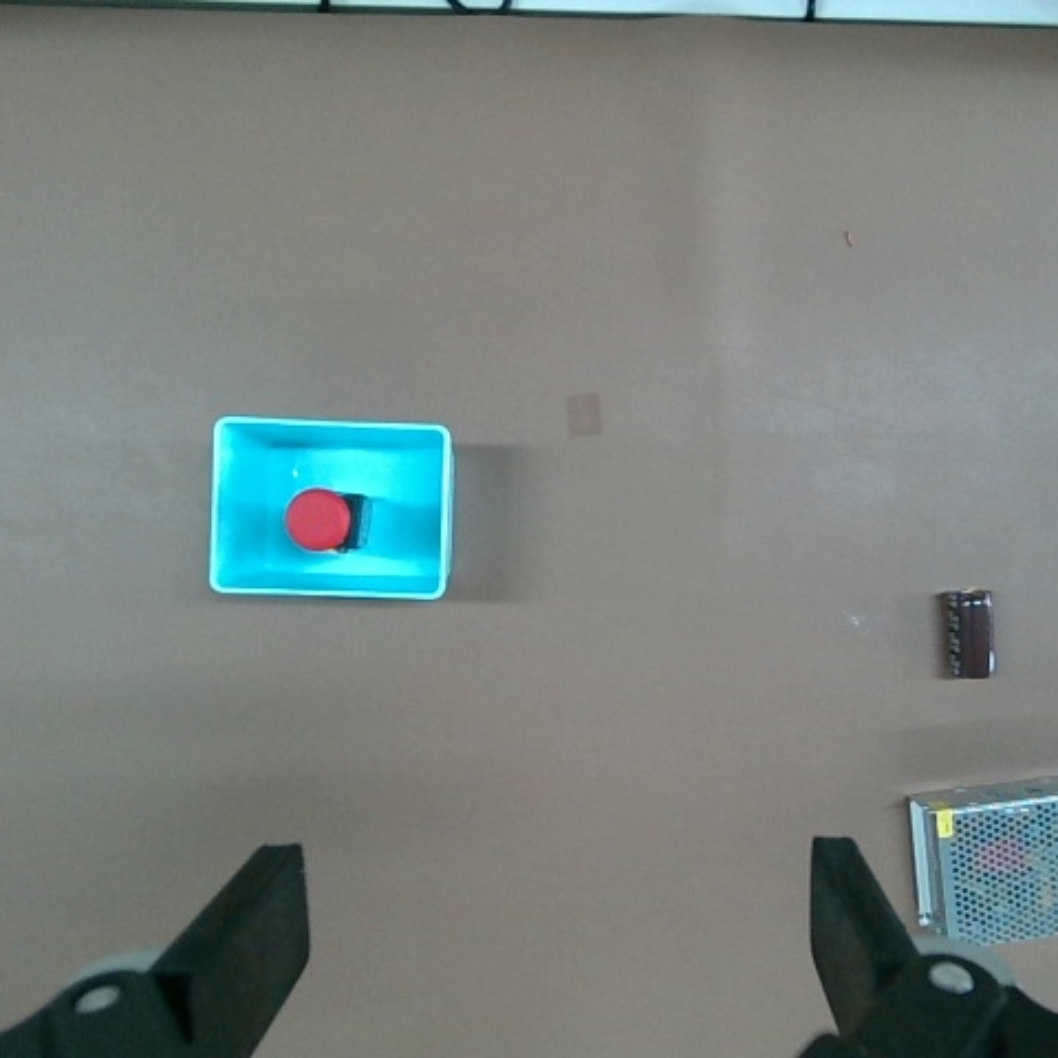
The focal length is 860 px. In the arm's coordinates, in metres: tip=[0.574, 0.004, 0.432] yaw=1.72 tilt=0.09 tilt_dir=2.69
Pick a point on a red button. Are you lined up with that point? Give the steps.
Red button: at (316, 519)
Going straight down, the gripper lands at: (574, 615)
Offset right in the picture: about -0.157 m
Offset up in the picture: about 0.071 m
Picture right, in the arm's axes = (cos(yaw), sin(yaw)) = (cos(1.72), sin(1.72)) = (-0.149, 0.989)
Picture up, in the arm's axes = (-sin(yaw), cos(yaw)) = (-0.989, -0.149)
Move = offset right * picture right + offset up * picture up = -0.157 * (-0.149, 0.989) + 0.071 * (-0.989, -0.149) = (-0.047, -0.166) m
New position = tip + move = (0.574, 0.004) + (-0.047, -0.166) = (0.527, -0.162) m
Distance to move = sqrt((-0.047)^2 + (-0.166)^2) = 0.173 m
Lined up (within 0.02 m)? 0.173 >= 0.02, so no
